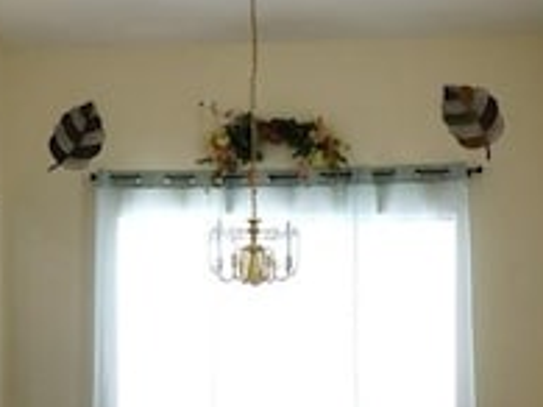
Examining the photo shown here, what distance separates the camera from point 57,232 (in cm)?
582

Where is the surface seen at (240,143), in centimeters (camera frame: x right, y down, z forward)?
(-17, -31, 564)

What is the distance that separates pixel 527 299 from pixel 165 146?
81.7 inches

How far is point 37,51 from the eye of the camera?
5898mm

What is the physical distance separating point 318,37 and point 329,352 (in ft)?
5.47

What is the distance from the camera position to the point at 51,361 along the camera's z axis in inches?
228

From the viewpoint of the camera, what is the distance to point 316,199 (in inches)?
221

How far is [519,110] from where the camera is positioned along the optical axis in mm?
5619

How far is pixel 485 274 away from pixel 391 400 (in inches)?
32.1

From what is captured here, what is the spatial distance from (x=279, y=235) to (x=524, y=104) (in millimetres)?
1435

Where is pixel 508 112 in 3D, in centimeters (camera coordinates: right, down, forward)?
(122, -46, 562)

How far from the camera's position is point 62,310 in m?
5.80

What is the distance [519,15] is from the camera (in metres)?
5.48

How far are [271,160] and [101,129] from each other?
956 mm

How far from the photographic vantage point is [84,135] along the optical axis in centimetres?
581

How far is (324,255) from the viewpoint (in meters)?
5.59

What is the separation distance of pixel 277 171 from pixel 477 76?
115 centimetres

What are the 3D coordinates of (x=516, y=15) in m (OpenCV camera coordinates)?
(1.22, -0.93, 5.48)
